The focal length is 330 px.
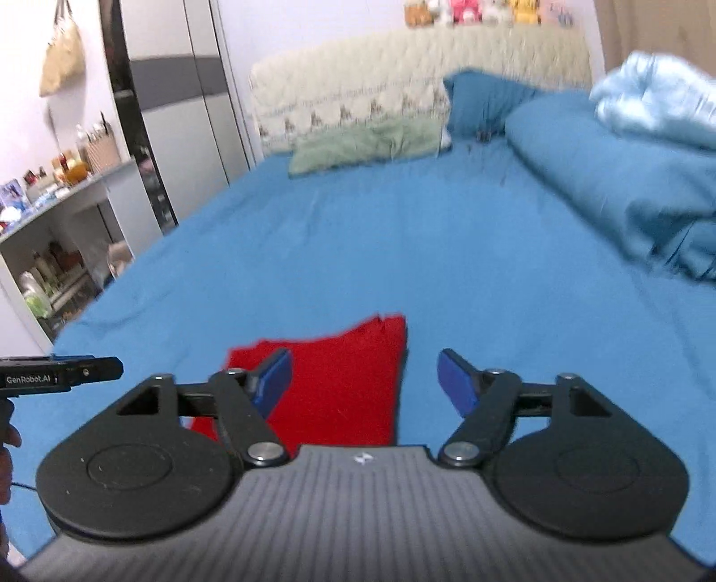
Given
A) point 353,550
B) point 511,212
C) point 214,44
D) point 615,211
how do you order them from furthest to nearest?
point 214,44 > point 511,212 > point 615,211 > point 353,550

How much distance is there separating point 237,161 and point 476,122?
4.216ft

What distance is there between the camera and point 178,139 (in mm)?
1228

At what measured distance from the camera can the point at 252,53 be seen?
1490 mm

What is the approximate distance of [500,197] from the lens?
712 mm

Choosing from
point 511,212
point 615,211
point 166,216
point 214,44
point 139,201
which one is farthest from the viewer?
point 214,44

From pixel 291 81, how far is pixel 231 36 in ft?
1.889

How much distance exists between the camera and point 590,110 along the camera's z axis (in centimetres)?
61.9

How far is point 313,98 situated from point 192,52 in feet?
2.327

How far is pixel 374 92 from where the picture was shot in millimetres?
1387

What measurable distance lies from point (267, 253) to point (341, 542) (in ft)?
2.307

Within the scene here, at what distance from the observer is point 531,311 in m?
0.386

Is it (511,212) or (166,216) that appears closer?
(511,212)

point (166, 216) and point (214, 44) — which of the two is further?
point (214, 44)

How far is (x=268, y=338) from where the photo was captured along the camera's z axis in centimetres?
45.4

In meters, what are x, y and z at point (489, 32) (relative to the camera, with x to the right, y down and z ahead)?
(0.592, -1.144, 1.138)

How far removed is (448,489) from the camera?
0.048 meters

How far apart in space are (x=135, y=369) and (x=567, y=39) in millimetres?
1960

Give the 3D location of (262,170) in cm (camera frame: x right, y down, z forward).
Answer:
(-44.5, -49.3, 140.0)

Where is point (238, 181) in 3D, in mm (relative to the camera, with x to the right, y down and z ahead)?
(-532, -429, 1328)

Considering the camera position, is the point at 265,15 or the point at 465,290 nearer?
the point at 465,290

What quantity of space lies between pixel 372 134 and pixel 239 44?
1.121m

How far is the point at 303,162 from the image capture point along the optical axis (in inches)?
49.01
